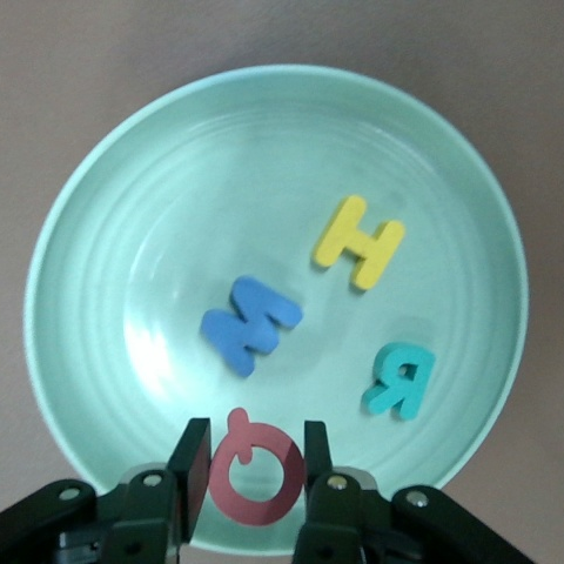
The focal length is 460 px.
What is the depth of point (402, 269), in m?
0.200
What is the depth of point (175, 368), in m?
0.197
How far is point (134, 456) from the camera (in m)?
0.192
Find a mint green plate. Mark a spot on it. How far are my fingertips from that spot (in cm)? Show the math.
Where the fingertips would meet: pixel (255, 459), depth ≈ 16.4 cm
Mint green plate: pixel (219, 185), depth ≈ 18.3 cm
Ahead = object depth − fingertip depth = 18.3 − 16.4 = 1.9 cm
Right of the fingertips ≈ -1.6 cm
Down from the fingertips ≈ -10.3 cm
Distance = √(ahead² + right² + down²) = √(1.9² + (-1.6)² + (-10.3)²) = 10.6 cm
